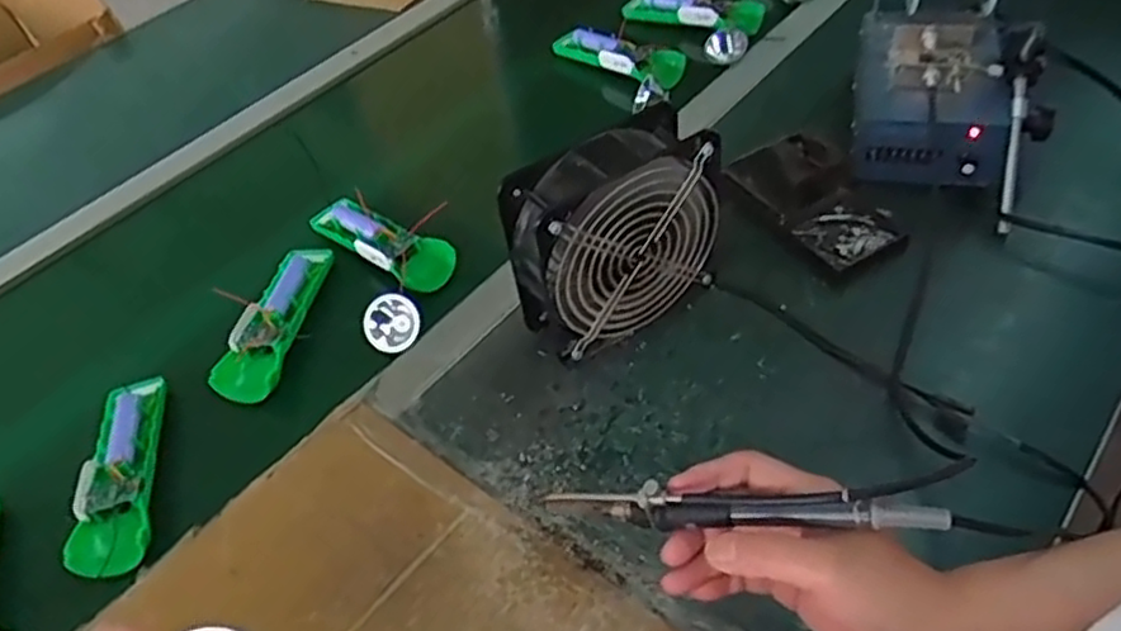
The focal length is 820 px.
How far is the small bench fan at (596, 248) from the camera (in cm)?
60.5
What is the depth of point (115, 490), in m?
0.573
